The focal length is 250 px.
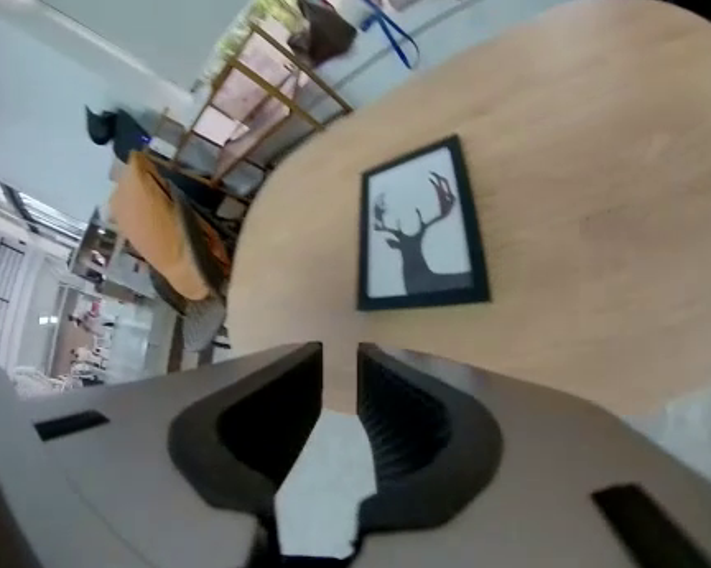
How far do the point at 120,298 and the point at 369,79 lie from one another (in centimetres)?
342.6

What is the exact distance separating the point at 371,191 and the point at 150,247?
800 mm

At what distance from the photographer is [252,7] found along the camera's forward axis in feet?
1.903

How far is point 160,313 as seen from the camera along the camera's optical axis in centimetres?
165.1

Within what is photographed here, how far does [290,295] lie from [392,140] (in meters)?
0.310

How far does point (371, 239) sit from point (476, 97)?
25.1 cm

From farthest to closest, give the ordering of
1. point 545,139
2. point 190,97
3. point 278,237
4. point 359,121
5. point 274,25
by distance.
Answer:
point 190,97, point 274,25, point 278,237, point 359,121, point 545,139

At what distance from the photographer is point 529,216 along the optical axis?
218mm

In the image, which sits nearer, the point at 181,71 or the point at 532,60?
the point at 532,60

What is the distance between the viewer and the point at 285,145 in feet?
3.805

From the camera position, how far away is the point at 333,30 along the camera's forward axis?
578 millimetres

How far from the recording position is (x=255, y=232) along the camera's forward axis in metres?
0.549

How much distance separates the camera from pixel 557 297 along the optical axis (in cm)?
19.9

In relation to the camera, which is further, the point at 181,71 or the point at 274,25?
the point at 181,71

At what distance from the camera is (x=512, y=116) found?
229 mm

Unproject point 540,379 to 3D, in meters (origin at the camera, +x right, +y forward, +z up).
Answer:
(0.167, 0.200, -0.094)

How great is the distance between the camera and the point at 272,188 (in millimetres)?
555

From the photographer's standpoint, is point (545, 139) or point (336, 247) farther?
point (336, 247)

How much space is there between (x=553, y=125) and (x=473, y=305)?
0.729ft

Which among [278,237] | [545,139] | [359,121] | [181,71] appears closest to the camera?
[545,139]

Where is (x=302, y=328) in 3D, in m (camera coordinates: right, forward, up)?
(-0.083, 0.393, -0.072)

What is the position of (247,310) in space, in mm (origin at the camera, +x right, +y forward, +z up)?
(-223, 499, -61)

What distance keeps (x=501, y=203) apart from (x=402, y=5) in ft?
2.831
